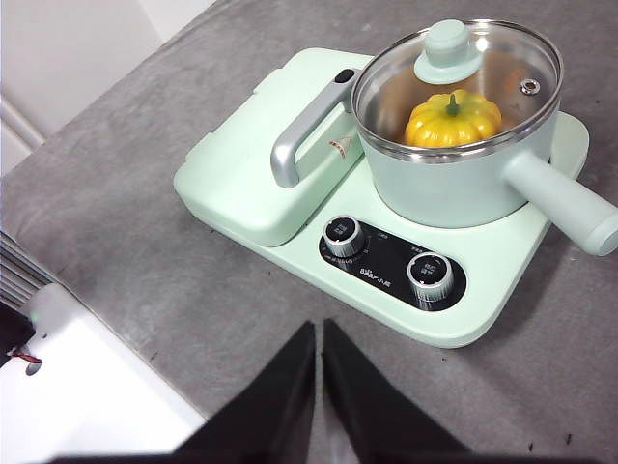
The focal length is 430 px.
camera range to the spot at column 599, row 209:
26 centimetres
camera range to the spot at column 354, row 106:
36 centimetres
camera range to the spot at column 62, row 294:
55 centimetres
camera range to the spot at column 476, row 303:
32 centimetres
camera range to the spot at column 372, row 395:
8 centimetres
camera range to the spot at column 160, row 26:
143 centimetres
